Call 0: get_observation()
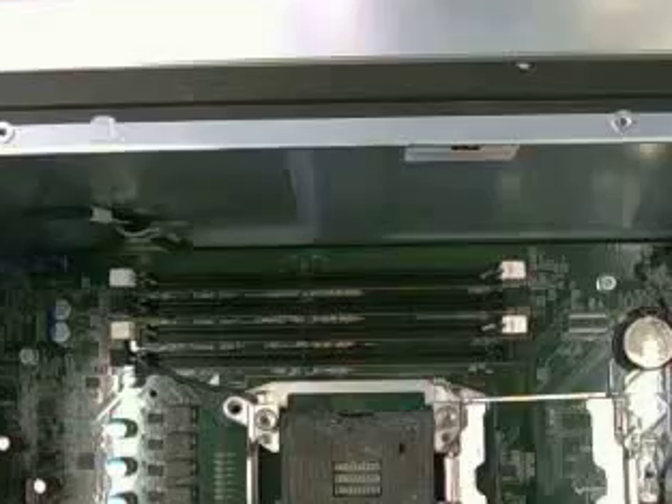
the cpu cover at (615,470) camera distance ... 32cm
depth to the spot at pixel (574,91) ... 19cm
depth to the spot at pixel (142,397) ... 33cm
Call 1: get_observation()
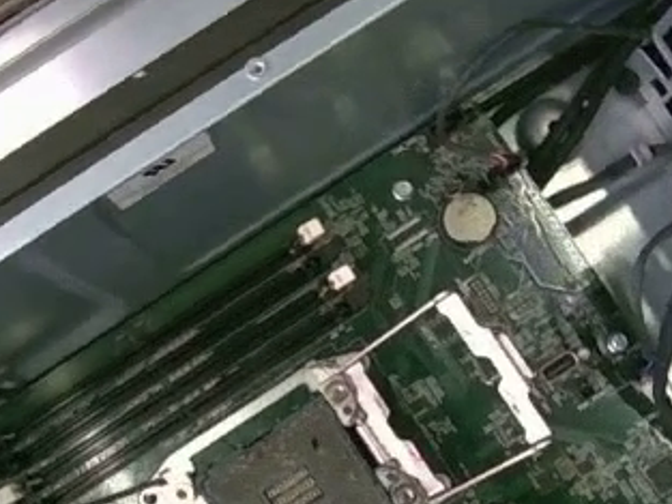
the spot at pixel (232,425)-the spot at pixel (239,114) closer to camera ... the spot at pixel (239,114)
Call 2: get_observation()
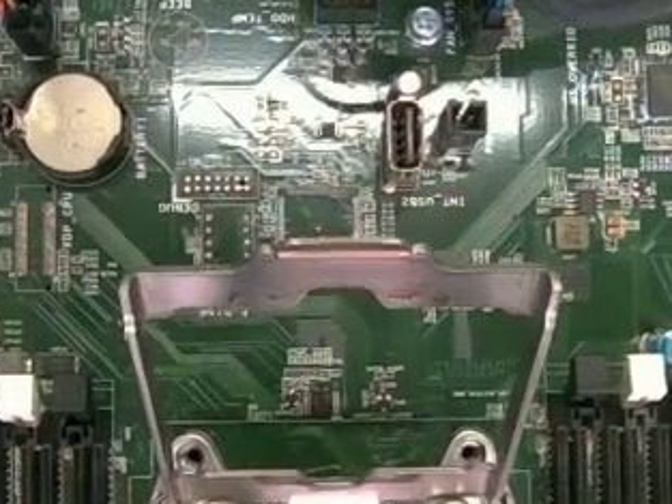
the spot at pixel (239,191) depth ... 17cm
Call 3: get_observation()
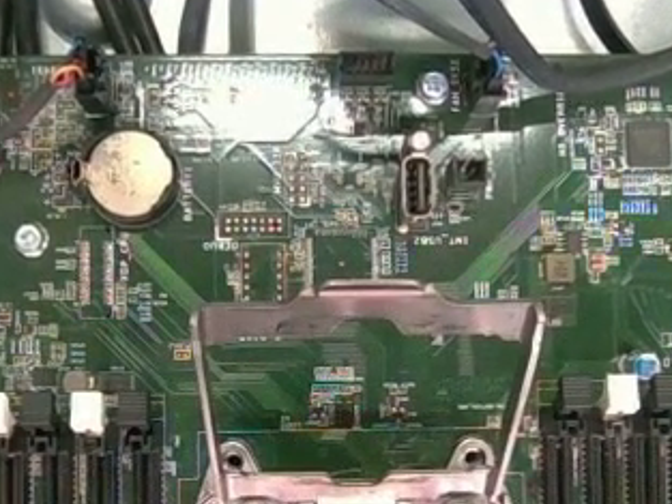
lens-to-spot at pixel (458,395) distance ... 20cm
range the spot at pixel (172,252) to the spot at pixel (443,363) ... 7cm
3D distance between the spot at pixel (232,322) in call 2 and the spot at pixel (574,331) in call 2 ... 7cm
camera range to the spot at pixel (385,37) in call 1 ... 22cm
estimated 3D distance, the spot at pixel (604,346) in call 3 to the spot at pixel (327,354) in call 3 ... 7cm
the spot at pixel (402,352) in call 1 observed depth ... 33cm
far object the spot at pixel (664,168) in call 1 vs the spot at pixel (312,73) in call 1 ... the spot at pixel (664,168) in call 1
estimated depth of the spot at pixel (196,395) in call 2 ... 17cm
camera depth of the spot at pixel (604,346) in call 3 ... 20cm
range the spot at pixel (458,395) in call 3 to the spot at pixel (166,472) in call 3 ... 7cm
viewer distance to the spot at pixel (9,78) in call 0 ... 20cm
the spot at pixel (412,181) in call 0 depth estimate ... 26cm
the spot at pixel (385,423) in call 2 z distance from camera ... 17cm
